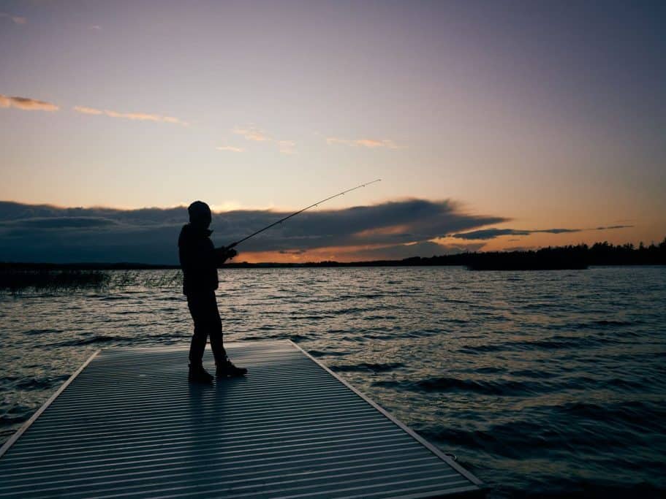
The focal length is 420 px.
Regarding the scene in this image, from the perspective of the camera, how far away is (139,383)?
7.22 m

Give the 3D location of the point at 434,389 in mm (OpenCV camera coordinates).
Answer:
(2204, 3058, 9108)

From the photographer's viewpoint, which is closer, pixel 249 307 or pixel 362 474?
pixel 362 474

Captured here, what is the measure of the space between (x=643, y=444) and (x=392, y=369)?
5.42 m

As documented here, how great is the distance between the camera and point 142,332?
17036 millimetres

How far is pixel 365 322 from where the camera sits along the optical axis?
65.7 feet

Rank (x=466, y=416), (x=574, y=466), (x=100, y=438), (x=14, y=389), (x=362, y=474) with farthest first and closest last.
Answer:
(x=14, y=389) > (x=466, y=416) > (x=574, y=466) > (x=100, y=438) > (x=362, y=474)

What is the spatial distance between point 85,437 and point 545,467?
5.82 meters

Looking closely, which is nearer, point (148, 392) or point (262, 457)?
point (262, 457)

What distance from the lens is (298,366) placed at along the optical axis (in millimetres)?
8558

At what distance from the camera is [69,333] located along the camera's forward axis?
1628 cm

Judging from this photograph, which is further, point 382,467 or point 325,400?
point 325,400

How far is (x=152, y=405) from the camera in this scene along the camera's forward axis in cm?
594

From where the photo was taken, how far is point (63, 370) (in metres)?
10.6

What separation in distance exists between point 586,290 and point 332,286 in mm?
28901

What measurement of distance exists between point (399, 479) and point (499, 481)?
2.37m

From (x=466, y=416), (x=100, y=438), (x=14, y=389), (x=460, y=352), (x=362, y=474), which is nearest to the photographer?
(x=362, y=474)

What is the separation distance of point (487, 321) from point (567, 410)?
481 inches

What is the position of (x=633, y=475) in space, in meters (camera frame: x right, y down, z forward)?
(3.89, 2.94, 5.47)

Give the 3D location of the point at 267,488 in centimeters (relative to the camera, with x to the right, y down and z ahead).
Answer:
(-56, 206, 358)

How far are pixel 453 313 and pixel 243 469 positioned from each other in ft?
68.9

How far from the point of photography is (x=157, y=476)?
3.78 meters

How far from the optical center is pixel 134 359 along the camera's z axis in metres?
9.43
